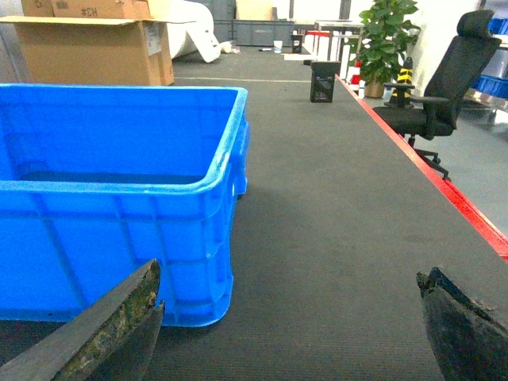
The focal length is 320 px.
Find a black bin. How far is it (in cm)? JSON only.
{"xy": [322, 82], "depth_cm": 108.3}
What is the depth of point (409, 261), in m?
0.42
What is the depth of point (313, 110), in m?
1.04
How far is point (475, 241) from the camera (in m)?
0.45
